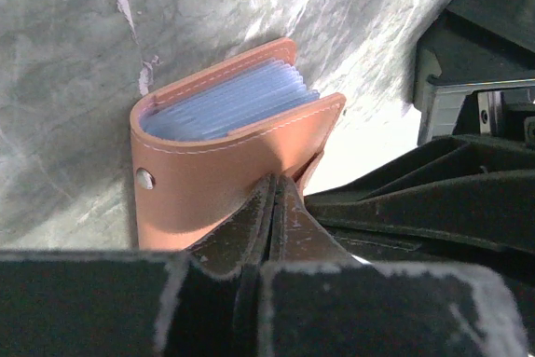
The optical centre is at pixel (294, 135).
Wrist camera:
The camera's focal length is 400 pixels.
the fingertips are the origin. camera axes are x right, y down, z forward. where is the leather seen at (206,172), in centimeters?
(-1.9, -0.7, -3.2)
